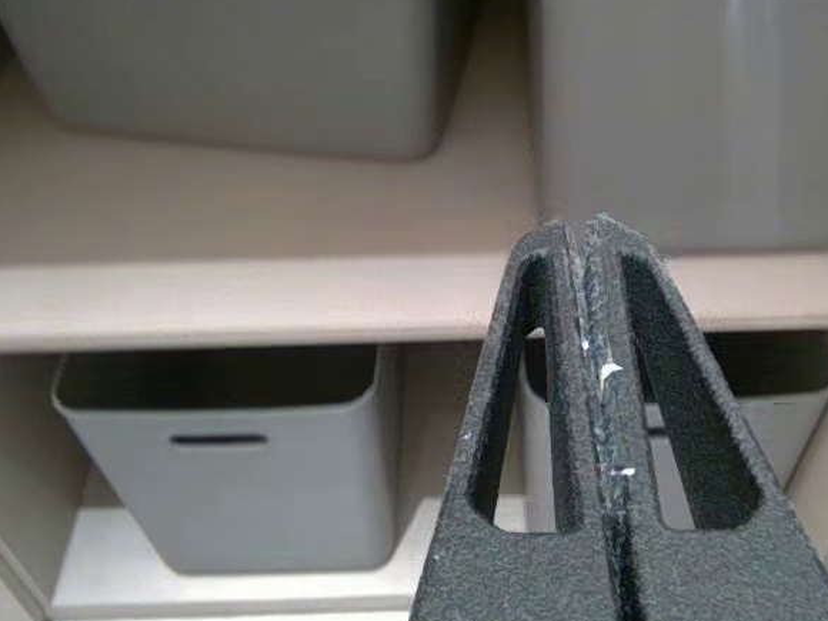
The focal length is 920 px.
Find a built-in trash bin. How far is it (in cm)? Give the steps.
Location: (243, 436)
Endpoints: (98, 464), (394, 457)
Apparent size = sqrt((394 - 98)^2 + (464 - 457)^2) = 296 px
Actual size: about 24.4 cm
Distance = focal length * actual size / apparent size = 920 * 24.4 / 296 = 75.8 cm
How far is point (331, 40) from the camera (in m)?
0.658
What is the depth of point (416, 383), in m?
1.080
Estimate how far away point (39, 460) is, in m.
0.880
